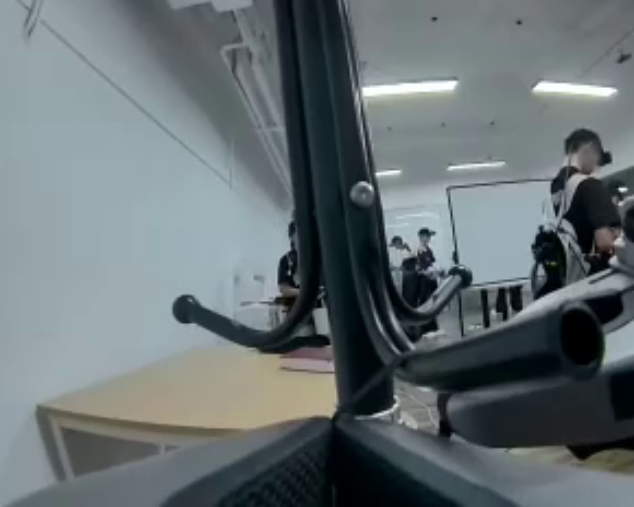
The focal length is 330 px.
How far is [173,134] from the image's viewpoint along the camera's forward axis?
7.000 feet

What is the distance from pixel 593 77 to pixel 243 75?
4.976 metres

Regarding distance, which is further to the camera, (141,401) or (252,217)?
(252,217)

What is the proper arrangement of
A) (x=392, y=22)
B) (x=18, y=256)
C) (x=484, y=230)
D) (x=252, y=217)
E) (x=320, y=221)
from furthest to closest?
1. (x=252, y=217)
2. (x=392, y=22)
3. (x=484, y=230)
4. (x=18, y=256)
5. (x=320, y=221)

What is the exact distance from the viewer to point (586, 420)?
79 mm

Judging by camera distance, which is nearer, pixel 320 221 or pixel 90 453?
pixel 320 221

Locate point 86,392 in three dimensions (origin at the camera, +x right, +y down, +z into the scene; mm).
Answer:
(-820, 490, 987)

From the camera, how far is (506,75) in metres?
3.990

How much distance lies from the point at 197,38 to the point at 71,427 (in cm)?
315.1

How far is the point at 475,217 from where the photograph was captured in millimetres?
2788

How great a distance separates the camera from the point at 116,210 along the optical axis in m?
1.451

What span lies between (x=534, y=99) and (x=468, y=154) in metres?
1.405

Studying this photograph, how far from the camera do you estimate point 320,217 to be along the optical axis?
16.2 cm

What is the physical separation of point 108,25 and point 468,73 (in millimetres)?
4371

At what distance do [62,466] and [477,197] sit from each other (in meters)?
3.287

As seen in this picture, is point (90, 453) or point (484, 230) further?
point (484, 230)

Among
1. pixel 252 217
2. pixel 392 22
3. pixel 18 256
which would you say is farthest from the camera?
pixel 252 217

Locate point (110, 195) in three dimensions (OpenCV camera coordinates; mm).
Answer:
(-973, -275, 1408)

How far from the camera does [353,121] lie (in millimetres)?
155

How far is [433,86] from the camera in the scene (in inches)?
124.47

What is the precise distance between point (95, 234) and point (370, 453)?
153.7cm

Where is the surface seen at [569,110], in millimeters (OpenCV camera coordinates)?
(4214, -2425, 4481)

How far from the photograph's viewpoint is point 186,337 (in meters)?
2.036
